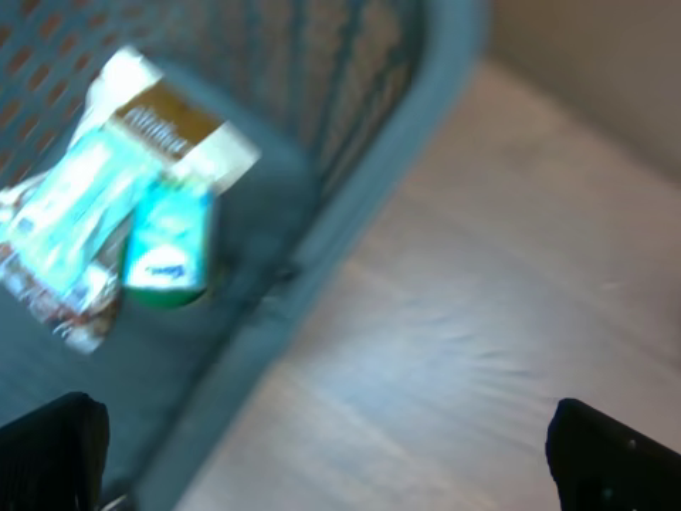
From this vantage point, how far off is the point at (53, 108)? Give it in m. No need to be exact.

About 0.38 m

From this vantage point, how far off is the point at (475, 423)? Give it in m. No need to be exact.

About 0.44 m

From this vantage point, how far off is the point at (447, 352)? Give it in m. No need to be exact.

About 0.45 m

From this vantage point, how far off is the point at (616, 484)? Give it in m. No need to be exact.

About 0.08 m

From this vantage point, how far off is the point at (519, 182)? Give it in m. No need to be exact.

About 0.48 m

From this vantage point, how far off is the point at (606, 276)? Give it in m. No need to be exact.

About 0.47 m

